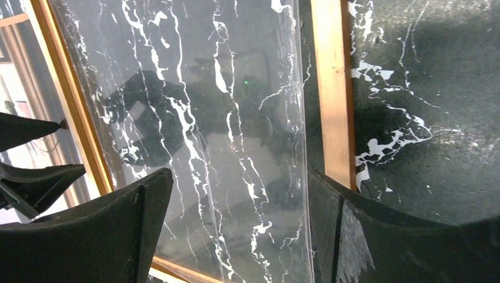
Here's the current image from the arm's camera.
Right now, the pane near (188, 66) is 0.118 meters from the gripper tips.
